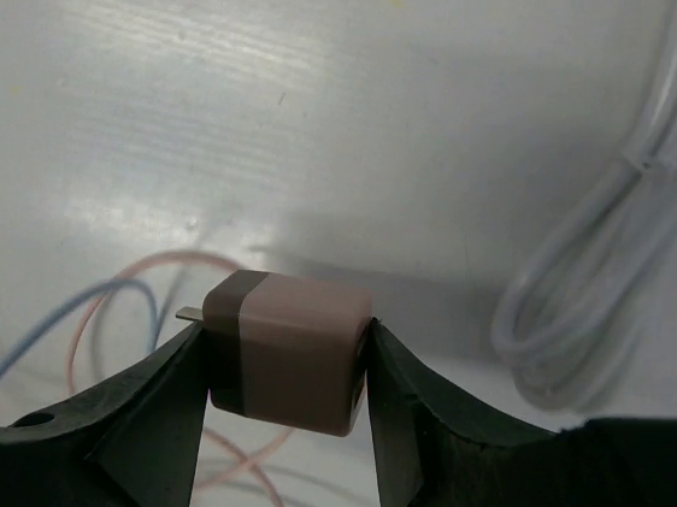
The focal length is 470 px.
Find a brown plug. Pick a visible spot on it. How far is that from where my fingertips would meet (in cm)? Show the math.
Where the fingertips would meet: pixel (287, 334), depth ≈ 14.9 cm
Brown plug: pixel (293, 357), depth ≈ 12.6 cm
Ahead = object depth - fingertip depth = 12.6 - 14.9 = -2.3 cm
Right of the fingertips ≈ 0.2 cm
Down from the fingertips ≈ 0.3 cm
Distance = sqrt(ahead^2 + right^2 + down^2) = sqrt((-2.3)^2 + 0.2^2 + 0.3^2) = 2.3 cm
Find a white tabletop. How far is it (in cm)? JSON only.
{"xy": [152, 110], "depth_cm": 17.0}
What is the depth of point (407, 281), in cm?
17.6
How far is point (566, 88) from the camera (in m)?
0.148
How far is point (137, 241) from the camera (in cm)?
18.7
